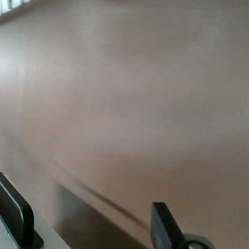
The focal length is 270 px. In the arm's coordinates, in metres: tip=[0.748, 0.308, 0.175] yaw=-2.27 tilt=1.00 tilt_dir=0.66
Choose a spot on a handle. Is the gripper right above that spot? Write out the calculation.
Handle: at (10, 209)
Going straight down, the gripper lands at: (226, 174)
Error right in the picture ≈ -0.212 m
Error up in the picture ≈ -0.058 m
Picture right, in the arm's axes = (cos(yaw), sin(yaw)) = (cos(-2.27), sin(-2.27)) = (-0.644, -0.765)
Picture up, in the arm's axes = (-sin(yaw), cos(yaw)) = (0.765, -0.644)
Move = error right × picture right + error up × picture up = -0.212 × (-0.644, -0.765) + (-0.058) × (0.765, -0.644) = (0.092, 0.200) m
New position = tip + move = (0.748, 0.308) + (0.092, 0.200) = (0.840, 0.508) m
Distance to move = √(0.092² + 0.200²) = 0.220 m
Lined up (within 0.02 m)? 0.220 ≥ 0.02, so no
